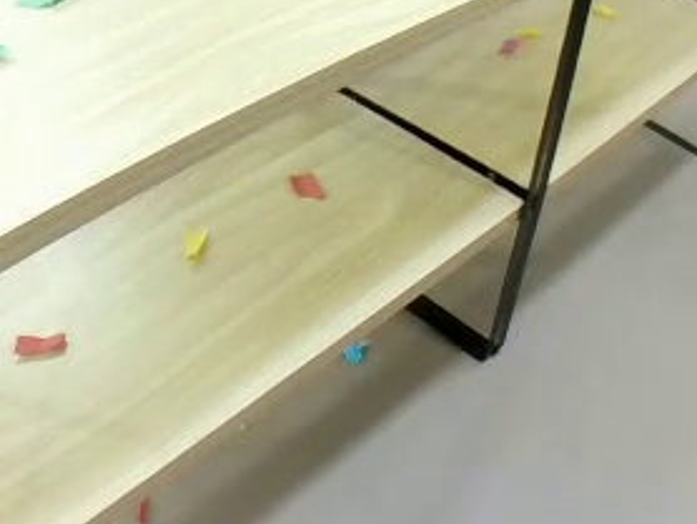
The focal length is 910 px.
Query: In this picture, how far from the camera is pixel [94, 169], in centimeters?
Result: 30.3 cm
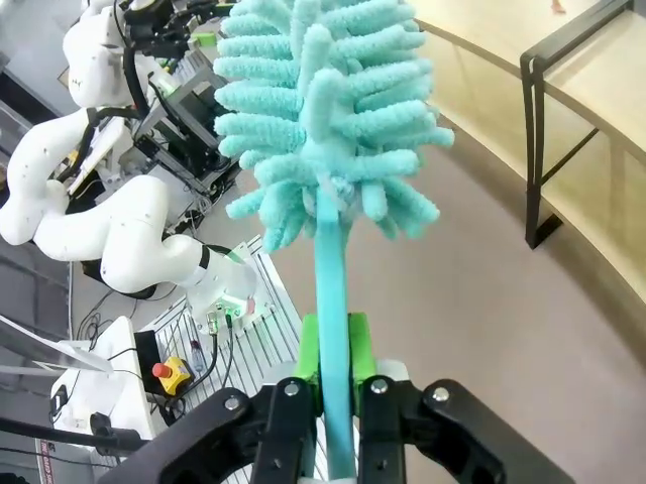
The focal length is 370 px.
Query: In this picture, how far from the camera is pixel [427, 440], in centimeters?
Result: 9.0 cm
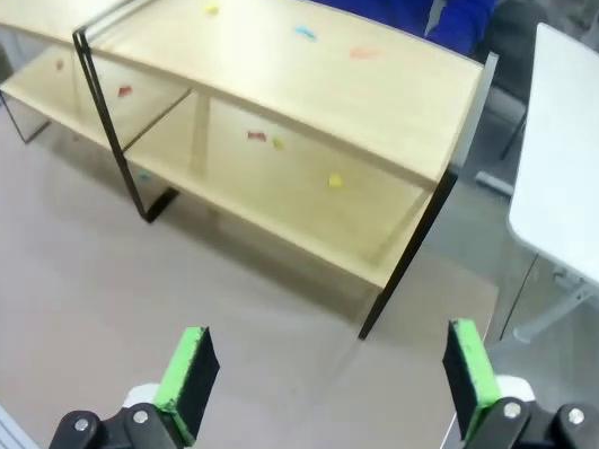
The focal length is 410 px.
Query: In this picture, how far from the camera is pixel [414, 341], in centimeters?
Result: 56.1 cm
